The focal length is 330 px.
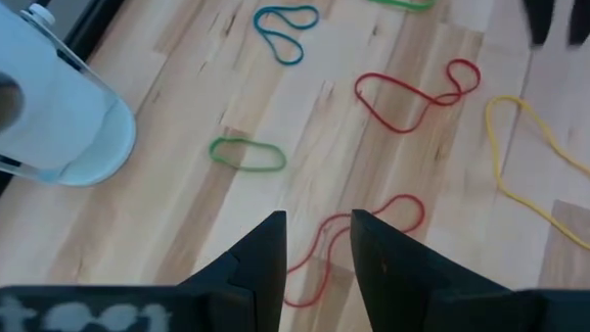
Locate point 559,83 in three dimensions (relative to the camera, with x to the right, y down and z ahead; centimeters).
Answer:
(24.2, -7.6, 30.3)

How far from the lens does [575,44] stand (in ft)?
0.674

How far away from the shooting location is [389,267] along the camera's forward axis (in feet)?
0.249

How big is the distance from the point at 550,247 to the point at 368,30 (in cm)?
25.6

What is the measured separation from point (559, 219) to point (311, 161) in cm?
20.9

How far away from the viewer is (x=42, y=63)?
23.2 cm

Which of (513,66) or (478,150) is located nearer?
(478,150)

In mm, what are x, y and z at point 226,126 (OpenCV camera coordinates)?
(-69, -40, 330)

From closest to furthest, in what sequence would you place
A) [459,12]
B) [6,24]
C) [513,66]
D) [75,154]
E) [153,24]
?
[6,24] → [75,154] → [513,66] → [459,12] → [153,24]

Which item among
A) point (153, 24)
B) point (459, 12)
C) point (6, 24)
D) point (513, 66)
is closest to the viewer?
point (6, 24)

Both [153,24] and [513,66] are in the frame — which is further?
[153,24]

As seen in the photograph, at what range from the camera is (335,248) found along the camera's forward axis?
28.2 centimetres

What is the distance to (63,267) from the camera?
11.99 inches

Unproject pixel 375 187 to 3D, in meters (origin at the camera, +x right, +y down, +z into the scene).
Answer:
(0.071, 0.019, 0.294)

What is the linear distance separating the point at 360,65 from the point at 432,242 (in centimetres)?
18.1

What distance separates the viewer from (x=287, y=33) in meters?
0.356

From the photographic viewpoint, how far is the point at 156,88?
1.163 ft

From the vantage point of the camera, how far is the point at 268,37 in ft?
1.173

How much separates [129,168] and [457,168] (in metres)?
0.311

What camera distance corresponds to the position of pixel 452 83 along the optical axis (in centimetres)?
31.6

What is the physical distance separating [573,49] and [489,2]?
89mm

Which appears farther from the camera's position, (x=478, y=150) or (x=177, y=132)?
(x=177, y=132)

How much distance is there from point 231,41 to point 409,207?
253mm
